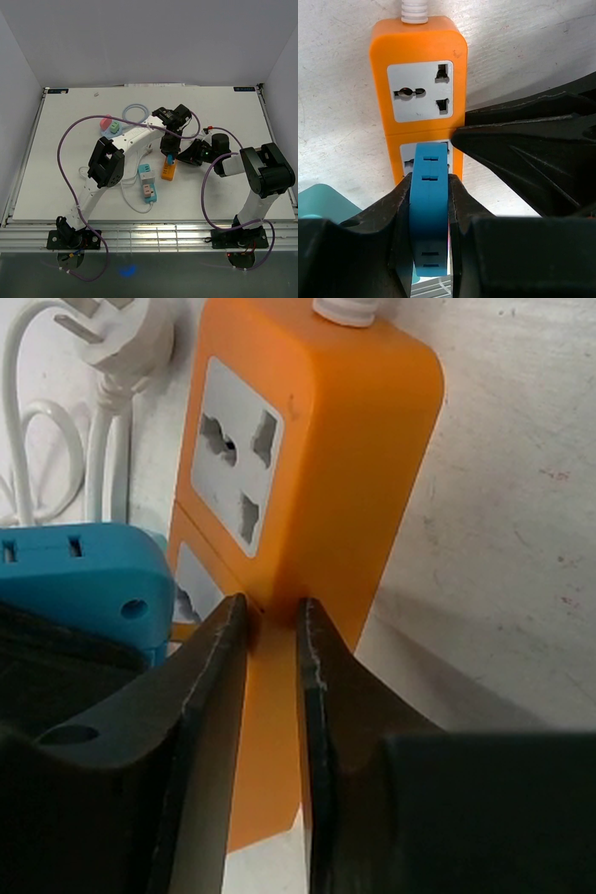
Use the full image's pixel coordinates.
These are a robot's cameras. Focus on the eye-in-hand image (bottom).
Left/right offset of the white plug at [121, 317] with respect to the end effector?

Around 5.3 cm left.

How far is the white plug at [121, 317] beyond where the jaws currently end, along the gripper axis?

It's 11.1 cm.

